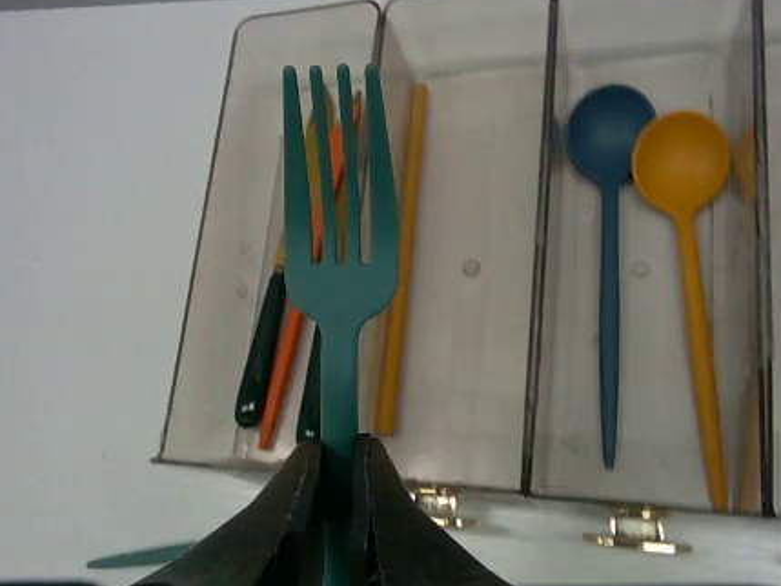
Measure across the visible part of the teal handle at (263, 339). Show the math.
Actual size ≈ 8.3 cm
Edge pixels: (245, 427), (278, 272)
Size in pixels = √((278 − 245)² + (427 − 272)²) = 158 px
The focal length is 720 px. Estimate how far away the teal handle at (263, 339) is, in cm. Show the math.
Distance from the camera = focal length × actual size / size in pixels = 720 × 8.3 / 158 = 37.8 cm
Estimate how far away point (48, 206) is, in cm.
45.7
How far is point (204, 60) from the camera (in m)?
0.45
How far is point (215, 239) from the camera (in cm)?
40.9
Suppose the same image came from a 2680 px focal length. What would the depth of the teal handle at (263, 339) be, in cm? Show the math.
Distance from the camera = focal length × actual size / size in pixels = 2680 × 8.3 / 158 = 140.8 cm
